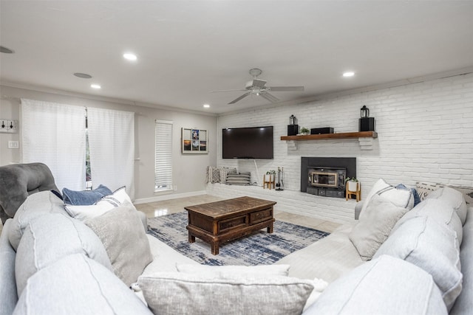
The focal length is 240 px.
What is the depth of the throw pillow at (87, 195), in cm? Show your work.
Edge pixels: (62, 196), (112, 192)
True size ≈ 37.3 cm
Size in pixels = sqrt((112 - 62)^2 + (196 - 192)^2) = 50 px
Depth = focal length * true size / size in pixels = 240 * 37.3 / 50 = 179.0 cm
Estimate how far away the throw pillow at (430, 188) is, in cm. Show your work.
Edge pixels: (415, 186), (443, 186)
True size ≈ 38.8 cm
Size in pixels = 443 - 415 = 28 px
Depth = focal length * true size / size in pixels = 240 * 38.8 / 28 = 332.6 cm
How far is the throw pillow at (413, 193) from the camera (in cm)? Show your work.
Edge pixels: (399, 183), (418, 203)
True size ≈ 23.6 cm
Size in pixels = sqrt((418 - 399)^2 + (203 - 183)^2) = 28 px
Depth = focal length * true size / size in pixels = 240 * 23.6 / 28 = 202.3 cm
